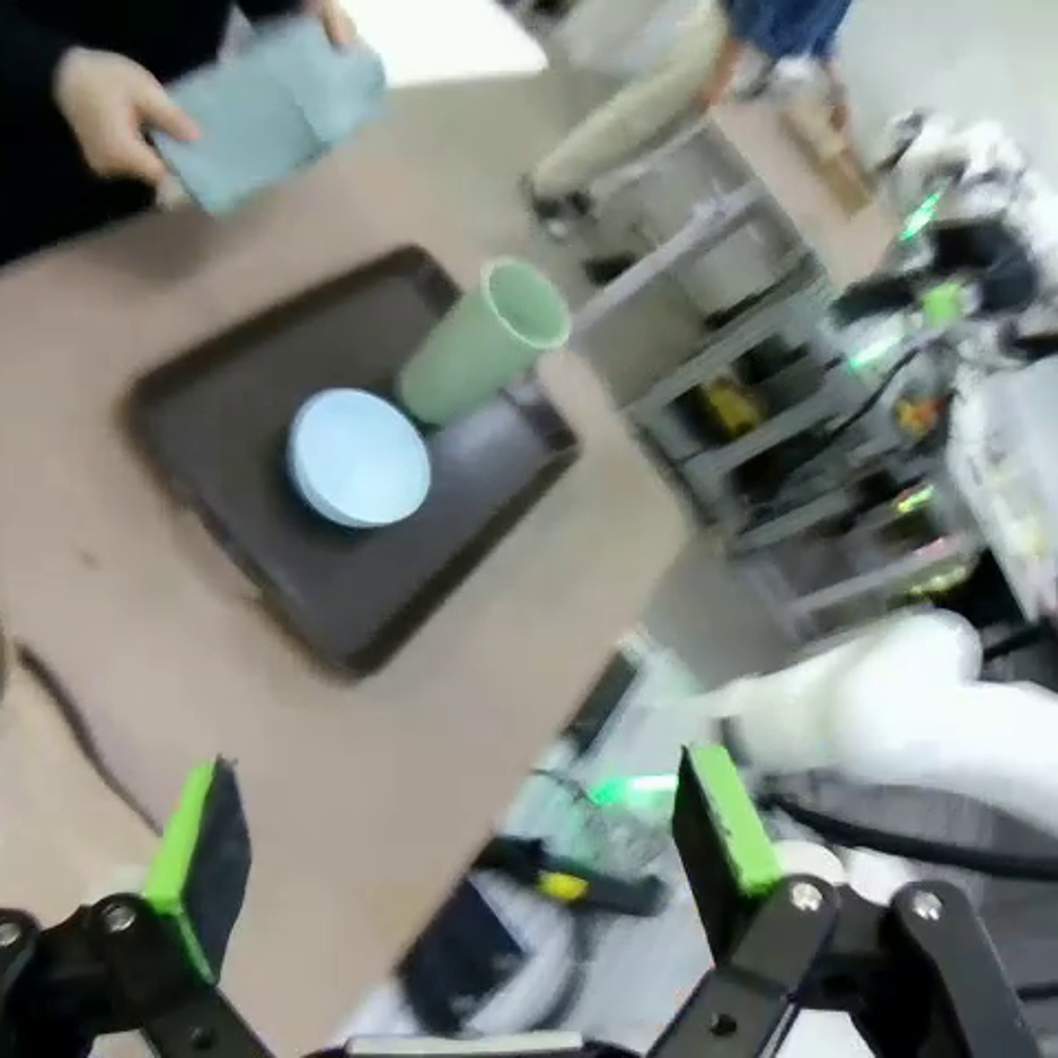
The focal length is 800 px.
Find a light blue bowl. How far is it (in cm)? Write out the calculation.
Position in the image: (360, 461)
Opposite edges: (303, 406), (411, 513)
Apparent size = √((411 - 303)² + (513 - 406)²) = 152 px
True size ≈ 11.9 cm
Distance from the camera = focal length · true size / apparent size = 800 · 11.9 / 152 = 62.6 cm
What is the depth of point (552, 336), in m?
0.66
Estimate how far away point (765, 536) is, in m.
2.45
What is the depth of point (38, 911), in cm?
39.5
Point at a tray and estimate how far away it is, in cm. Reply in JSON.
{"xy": [353, 594], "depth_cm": 62.8}
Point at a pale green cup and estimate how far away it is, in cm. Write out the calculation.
Position in the image: (530, 329)
Opposite edges: (428, 422), (546, 279)
Apparent size = √((546 - 428)² + (422 - 279)²) = 185 px
True size ≈ 16.8 cm
Distance from the camera = focal length · true size / apparent size = 800 · 16.8 / 185 = 72.6 cm
